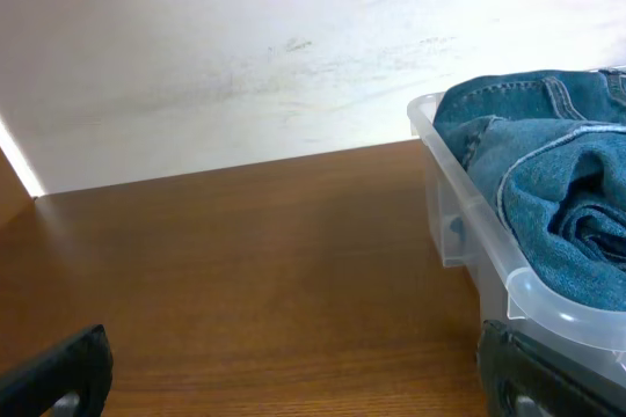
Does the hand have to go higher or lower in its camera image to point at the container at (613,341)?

I'd say down.

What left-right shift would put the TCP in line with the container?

Should be 10.6cm to the right.

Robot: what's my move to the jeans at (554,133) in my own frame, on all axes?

12.2cm to the right, 2.7cm up and 10.2cm forward, relative to the hand.

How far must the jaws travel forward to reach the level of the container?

Approx. 2.2cm.

